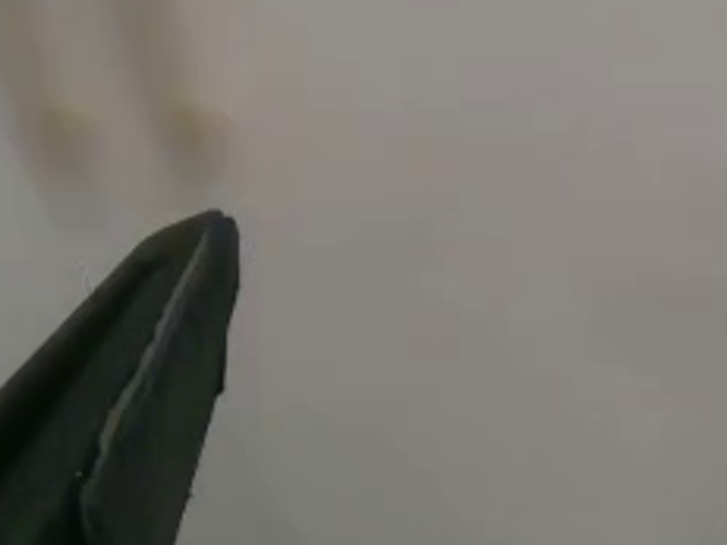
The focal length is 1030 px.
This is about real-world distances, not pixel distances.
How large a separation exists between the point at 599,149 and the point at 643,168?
22mm

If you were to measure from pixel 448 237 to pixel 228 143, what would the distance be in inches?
4.73

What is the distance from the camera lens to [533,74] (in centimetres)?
45.9

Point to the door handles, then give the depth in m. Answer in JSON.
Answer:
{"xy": [146, 23], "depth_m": 0.516}

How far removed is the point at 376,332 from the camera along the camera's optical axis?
57.2cm

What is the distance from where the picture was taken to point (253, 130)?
0.528 m

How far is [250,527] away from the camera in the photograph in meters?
0.700

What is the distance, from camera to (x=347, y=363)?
592 mm

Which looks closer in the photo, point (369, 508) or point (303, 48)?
point (303, 48)

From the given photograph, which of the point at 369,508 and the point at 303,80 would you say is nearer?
the point at 303,80

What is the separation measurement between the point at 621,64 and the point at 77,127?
0.939 ft

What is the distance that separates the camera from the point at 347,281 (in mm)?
560

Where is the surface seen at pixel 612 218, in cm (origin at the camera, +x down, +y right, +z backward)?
(-2.6, 12.0, -48.3)

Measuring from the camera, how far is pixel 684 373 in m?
0.515

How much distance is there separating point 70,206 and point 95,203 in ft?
0.054

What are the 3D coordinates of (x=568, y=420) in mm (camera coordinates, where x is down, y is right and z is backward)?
(82, 113, -558)

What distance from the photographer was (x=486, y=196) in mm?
502
